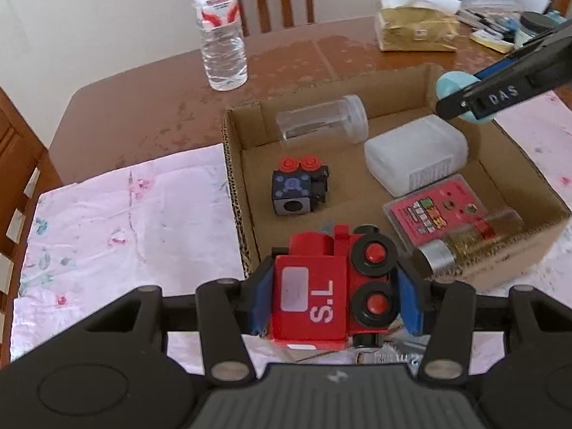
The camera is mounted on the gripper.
To keep a tool well away from the blue-black toy block @ (297, 187), on which side of the pink card pack should it wait, left or right in the image?
Answer:
right
To centre the pink card pack, which direction would be productive to pan, left or right?
Answer:
right
Scanning the photo from left to right, which object comes up first: the red toy train or the glitter tube?
Answer:
the red toy train
From the camera's view, which side of the blue-black toy block @ (297, 187) should you push, right or left, to slide it away from the glitter tube?
Answer:
right
If every pixel's x were replaced by width minus x, which side would the pink floral cloth @ (122, 217) land on, left or right?
Answer:
right
Taking image rows numbered from the bottom, is the row of the pink card pack minus the row of the red toy train negative or positive?
Answer:
positive
